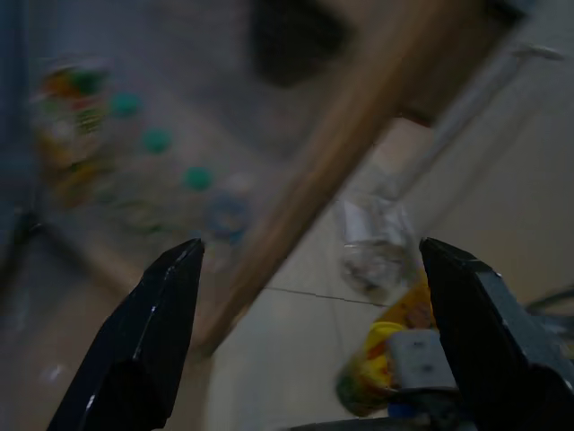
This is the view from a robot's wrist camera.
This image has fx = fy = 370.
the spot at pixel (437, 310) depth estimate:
0.10 m
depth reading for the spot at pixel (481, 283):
0.08 m
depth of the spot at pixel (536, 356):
0.06 m
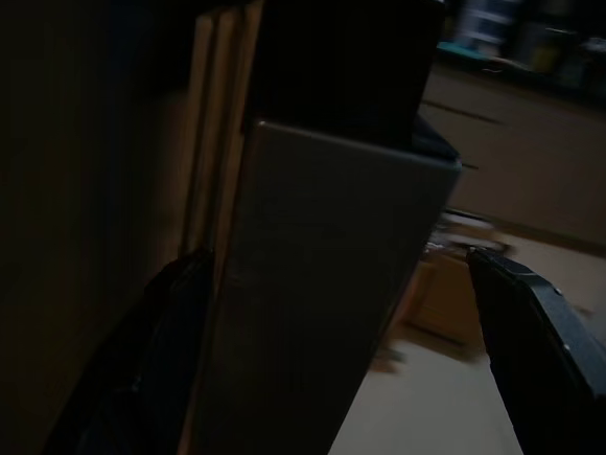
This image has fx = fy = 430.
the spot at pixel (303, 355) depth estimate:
0.11 m
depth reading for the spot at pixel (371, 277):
0.10 m
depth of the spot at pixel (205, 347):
0.11 m
